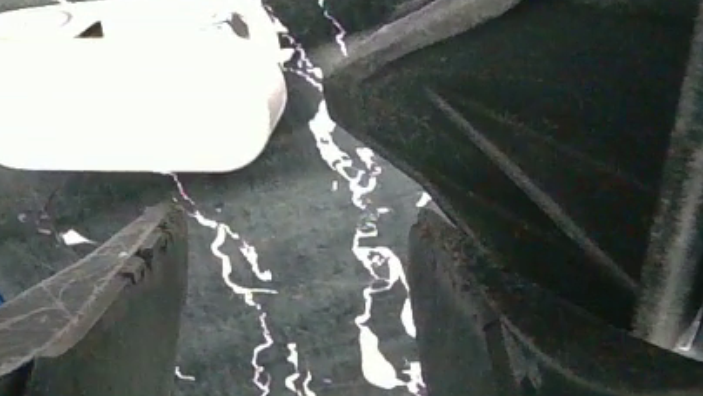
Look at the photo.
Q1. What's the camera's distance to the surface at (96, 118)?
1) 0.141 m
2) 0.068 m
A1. 1)

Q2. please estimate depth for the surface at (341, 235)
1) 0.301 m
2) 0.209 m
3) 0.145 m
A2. 2)

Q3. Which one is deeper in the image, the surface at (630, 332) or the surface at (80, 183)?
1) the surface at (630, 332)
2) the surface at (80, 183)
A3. 2)

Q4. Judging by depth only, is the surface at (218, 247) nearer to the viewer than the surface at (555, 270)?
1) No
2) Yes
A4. 1)

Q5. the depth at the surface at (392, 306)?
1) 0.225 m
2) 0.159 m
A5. 1)

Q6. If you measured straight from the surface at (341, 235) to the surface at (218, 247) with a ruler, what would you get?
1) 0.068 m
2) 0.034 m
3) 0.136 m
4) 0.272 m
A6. 2)

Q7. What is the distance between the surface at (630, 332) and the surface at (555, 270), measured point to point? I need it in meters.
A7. 0.018 m

